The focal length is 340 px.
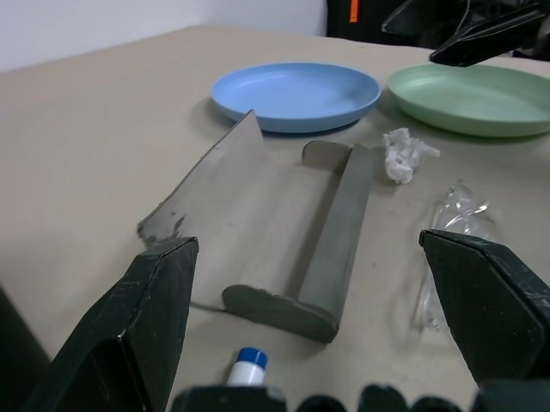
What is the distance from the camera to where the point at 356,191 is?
0.681 feet

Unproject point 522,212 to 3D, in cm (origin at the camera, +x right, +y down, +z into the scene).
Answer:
(15.9, 0.3, 21.6)

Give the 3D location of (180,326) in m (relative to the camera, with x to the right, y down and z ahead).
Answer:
(-0.024, 0.030, 0.085)

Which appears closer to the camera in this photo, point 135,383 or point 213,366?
point 135,383

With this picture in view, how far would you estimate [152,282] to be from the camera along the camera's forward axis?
2.75 inches

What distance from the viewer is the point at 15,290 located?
0.595ft

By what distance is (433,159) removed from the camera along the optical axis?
26.9 centimetres

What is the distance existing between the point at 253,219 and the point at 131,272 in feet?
0.471

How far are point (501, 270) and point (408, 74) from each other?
395 millimetres

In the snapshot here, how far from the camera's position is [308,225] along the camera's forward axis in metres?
0.216

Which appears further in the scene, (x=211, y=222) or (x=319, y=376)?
(x=211, y=222)

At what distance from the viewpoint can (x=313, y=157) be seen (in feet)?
0.844

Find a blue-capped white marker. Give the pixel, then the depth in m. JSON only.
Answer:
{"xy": [246, 366], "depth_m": 0.136}

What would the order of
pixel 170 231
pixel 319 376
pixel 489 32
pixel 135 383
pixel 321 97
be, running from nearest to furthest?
pixel 135 383, pixel 319 376, pixel 170 231, pixel 489 32, pixel 321 97

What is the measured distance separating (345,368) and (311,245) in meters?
0.076

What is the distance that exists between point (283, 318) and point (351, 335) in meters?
0.032

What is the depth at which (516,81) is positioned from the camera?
0.378 meters

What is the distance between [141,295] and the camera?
0.066 meters
